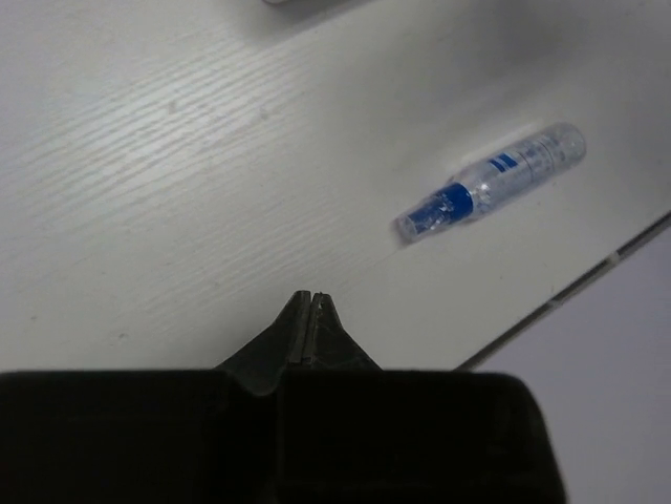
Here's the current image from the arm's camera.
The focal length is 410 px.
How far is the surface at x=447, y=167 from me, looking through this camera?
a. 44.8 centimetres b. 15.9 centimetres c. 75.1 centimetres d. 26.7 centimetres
d.
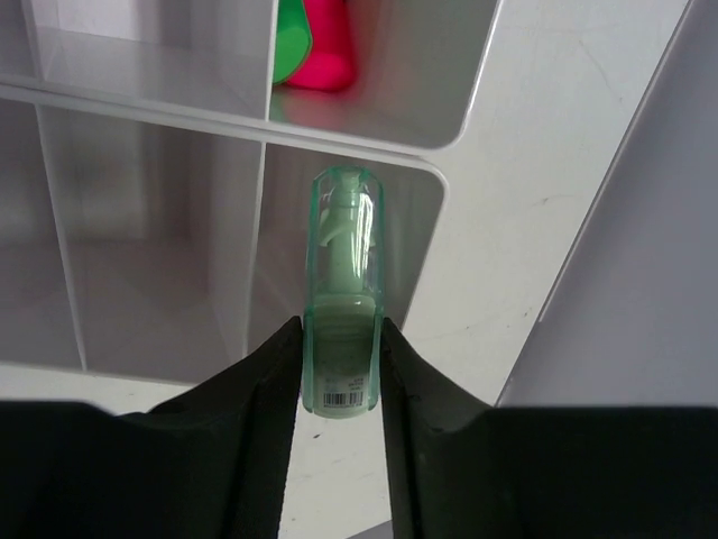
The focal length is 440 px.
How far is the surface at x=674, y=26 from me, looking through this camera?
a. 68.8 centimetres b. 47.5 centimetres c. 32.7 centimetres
c.
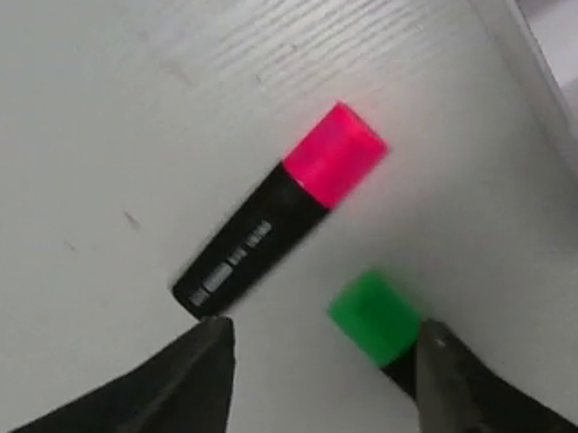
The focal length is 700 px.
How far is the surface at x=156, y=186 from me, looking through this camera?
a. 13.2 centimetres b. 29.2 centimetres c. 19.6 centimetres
b.
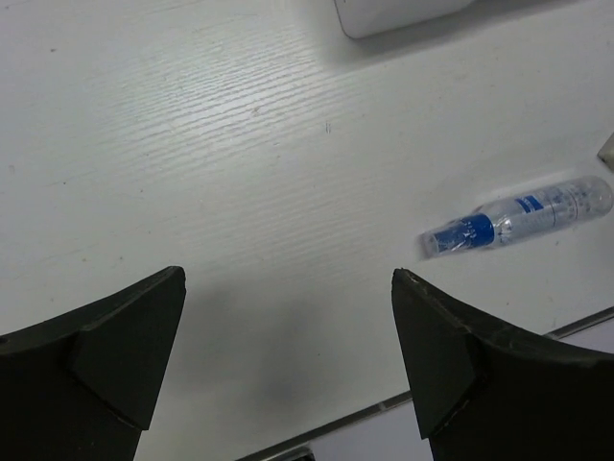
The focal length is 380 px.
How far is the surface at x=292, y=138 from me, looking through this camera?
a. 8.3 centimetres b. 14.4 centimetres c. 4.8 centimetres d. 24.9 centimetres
d.
